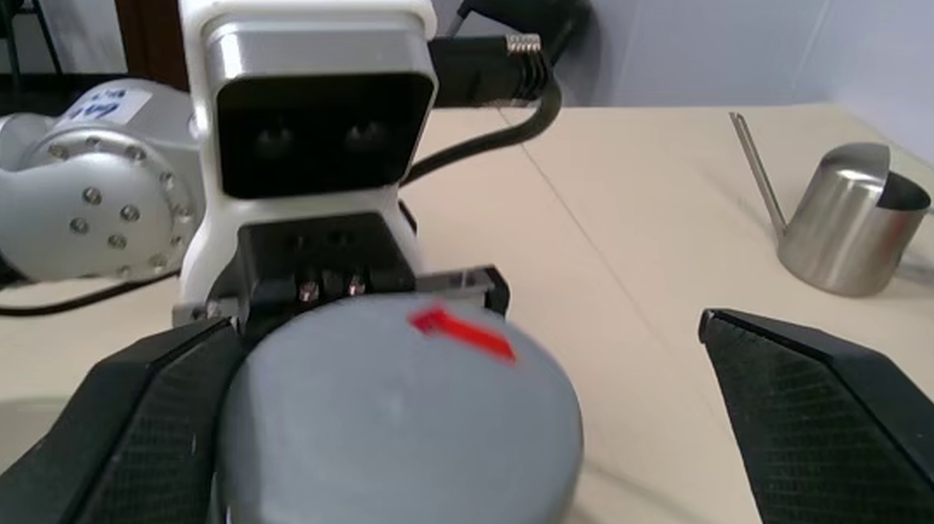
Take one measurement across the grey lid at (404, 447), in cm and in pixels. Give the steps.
Actual span ≈ 4.7 cm
Endpoints: (220, 447), (580, 447)
Span in the image = 580 - 220 = 360 px
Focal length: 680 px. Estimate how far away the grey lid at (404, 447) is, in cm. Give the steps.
Distance = focal length * actual span / span in the image = 680 * 4.7 / 360 = 8.9 cm
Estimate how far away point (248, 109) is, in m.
0.126
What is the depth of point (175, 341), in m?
0.081
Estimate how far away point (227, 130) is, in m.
0.130
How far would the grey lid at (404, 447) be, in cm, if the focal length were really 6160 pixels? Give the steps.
Distance = focal length * actual span / span in the image = 6160 * 4.7 / 360 = 80.4 cm
